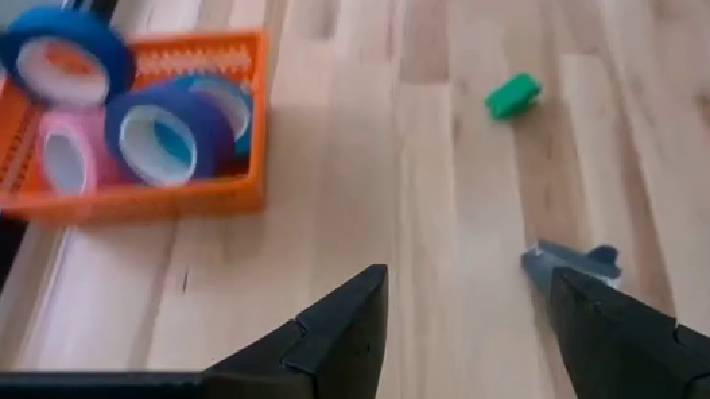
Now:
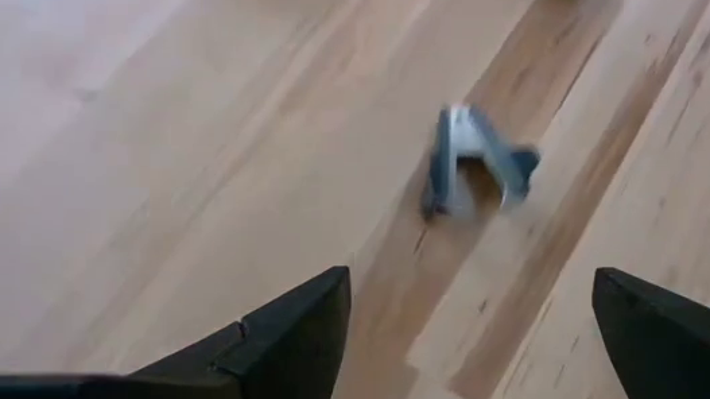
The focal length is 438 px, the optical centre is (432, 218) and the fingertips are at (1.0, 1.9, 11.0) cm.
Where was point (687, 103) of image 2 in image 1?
[656, 134]
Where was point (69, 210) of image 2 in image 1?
out of view
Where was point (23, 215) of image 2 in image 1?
out of view
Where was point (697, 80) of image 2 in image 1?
[649, 117]
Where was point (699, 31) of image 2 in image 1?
[625, 84]
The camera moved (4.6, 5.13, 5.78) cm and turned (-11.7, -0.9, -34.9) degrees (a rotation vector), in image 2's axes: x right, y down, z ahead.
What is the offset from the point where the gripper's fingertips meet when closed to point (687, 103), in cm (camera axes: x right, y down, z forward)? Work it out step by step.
Same point in image 1: (656, 134)
Lens distortion: small
With the camera's turn undone = (656, 134) rotated by (11.7, 0.9, 34.9) degrees = (706, 196)
Parallax in y = 196 − 103 = 93 px
Pixels from centre = 196 − 218 = -22 px
Depth = (focal length × move down − pixels from centre × move ahead) / parallax = (438 × 5.13 − (-22) × 5.78) / 93 = (2246.94 − (-127.16)) / 93 = 2374.1 / 93 = 25.5 cm
Right of the camera ≈ 15.0 cm
Down from the camera ≈ -6.8 cm
Offset = (right, down, depth) − fingertips = (15.0, -6.8, 25.5) − (1.0, 1.9, 11.0) = (14.0, -8.7, 14.5) cm
Would the fingertips close on that exact spot? no
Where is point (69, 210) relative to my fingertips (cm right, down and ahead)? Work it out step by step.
Same point in image 1: out of view, so can't triangulate
Depth by eye ≈ 17.9 cm
Right of the camera ≈ -15.1 cm
Down from the camera ≈ -0.3 cm
Offset = (right, down, depth) − fingertips = (-15.1, -0.3, 17.9) − (1.0, 1.9, 11.0) = (-16.1, -2.2, 6.9) cm
Would the fingertips close on that exact spot? no
